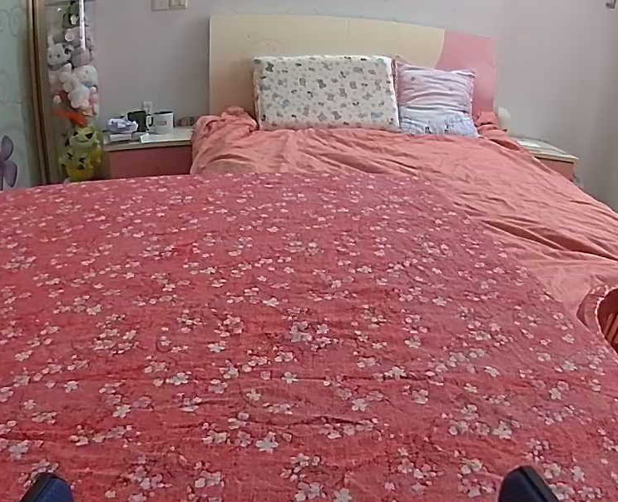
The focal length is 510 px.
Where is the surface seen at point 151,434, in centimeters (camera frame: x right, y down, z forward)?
(-8.1, 9.2, 24.2)

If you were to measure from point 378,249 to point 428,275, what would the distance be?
0.063m

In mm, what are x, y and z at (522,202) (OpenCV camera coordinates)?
(707, -178, 1605)

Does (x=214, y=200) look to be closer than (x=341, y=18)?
Yes

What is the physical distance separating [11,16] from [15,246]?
2.110 metres

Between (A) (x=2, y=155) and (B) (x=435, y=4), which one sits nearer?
(A) (x=2, y=155)

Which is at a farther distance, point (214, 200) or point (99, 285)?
point (214, 200)

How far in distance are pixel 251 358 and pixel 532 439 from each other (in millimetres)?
175

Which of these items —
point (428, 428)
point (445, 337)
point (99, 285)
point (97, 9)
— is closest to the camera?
point (428, 428)

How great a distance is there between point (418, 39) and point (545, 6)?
92.5 centimetres

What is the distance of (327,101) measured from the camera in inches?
92.36

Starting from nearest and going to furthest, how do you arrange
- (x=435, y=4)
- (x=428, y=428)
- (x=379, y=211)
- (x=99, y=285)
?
(x=428, y=428)
(x=99, y=285)
(x=379, y=211)
(x=435, y=4)

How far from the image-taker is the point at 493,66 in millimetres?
2648

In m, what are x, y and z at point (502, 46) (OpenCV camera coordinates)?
(1.119, -1.225, 2.688)

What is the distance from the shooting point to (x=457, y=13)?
257.7 cm

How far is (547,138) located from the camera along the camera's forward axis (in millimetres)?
2963

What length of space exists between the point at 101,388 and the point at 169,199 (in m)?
0.344

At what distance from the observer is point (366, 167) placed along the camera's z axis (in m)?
1.801

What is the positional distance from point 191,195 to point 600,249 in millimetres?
1159

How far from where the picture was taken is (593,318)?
0.410 meters

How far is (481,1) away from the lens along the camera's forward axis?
8.401 feet

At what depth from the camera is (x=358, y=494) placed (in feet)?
0.710

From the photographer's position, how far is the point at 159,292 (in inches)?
14.94
